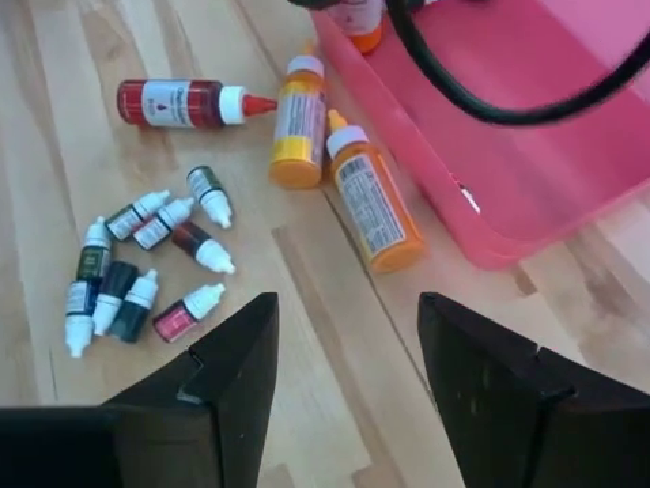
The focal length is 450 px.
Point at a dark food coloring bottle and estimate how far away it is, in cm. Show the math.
Position in the image: (189, 310)
Edge pixels: (158, 333), (222, 286)
Size in pixels = √((222 − 158)² + (333 − 286)²) = 79 px
Actual size ≈ 4.7 cm
Depth = focal length × actual size / size in pixels = 450 × 4.7 / 79 = 26.8 cm
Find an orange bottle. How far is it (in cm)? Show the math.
Position in the image: (392, 241)
Edge pixels: (344, 201), (390, 177)
Size in pixels = √((390 − 344)² + (201 − 177)²) = 52 px
Actual size ≈ 3.1 cm
Depth = focal length × actual size / size in pixels = 450 × 3.1 / 52 = 26.8 cm
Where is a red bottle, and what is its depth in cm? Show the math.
Position in the image: (204, 105)
Edge pixels: (196, 80), (196, 128)
Size in pixels = 128 − 80 = 48 px
Actual size ≈ 3.4 cm
Depth = focal length × actual size / size in pixels = 450 × 3.4 / 48 = 31.9 cm
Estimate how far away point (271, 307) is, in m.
0.097
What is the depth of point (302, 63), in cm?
31.9
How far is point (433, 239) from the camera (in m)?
0.284
